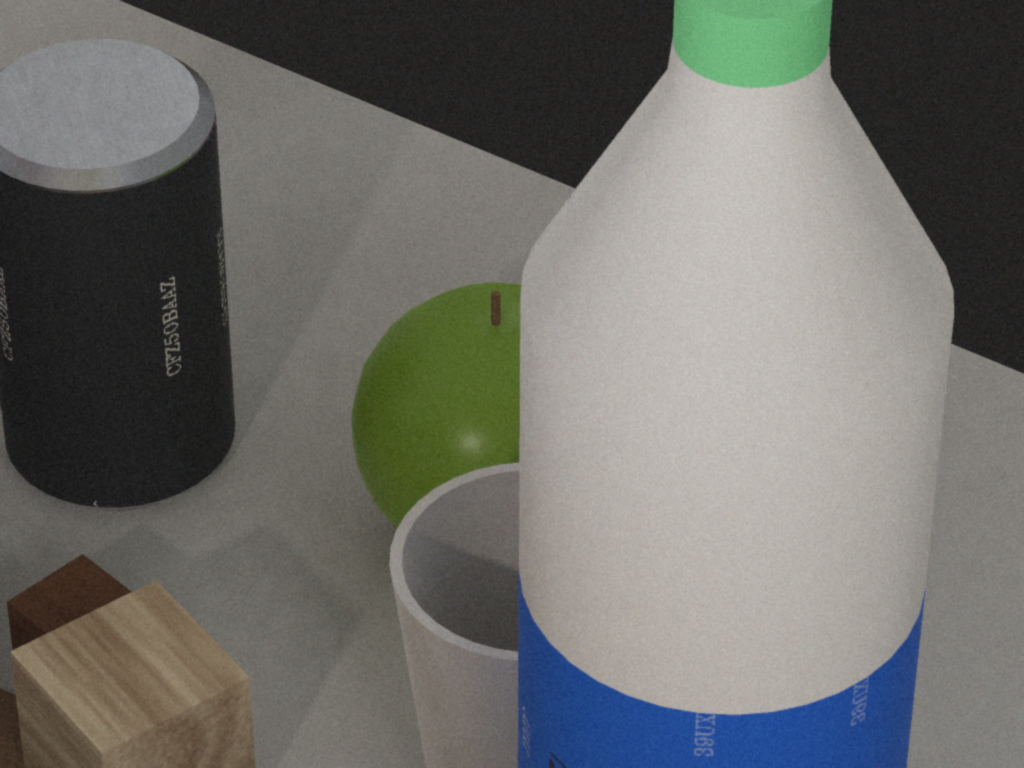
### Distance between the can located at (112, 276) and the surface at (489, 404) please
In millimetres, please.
Measured in 3D, the distance from the can located at (112, 276) to the surface at (489, 404) is 106 millimetres.

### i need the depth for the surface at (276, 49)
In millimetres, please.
The surface at (276, 49) has a depth from the camera of 2436 millimetres.

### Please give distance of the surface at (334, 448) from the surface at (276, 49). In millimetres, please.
The Euclidean distance from the surface at (334, 448) to the surface at (276, 49) measures 1396 millimetres.

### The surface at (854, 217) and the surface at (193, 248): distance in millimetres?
In the real scene, the surface at (854, 217) and the surface at (193, 248) are separated by 317 millimetres, point to point.

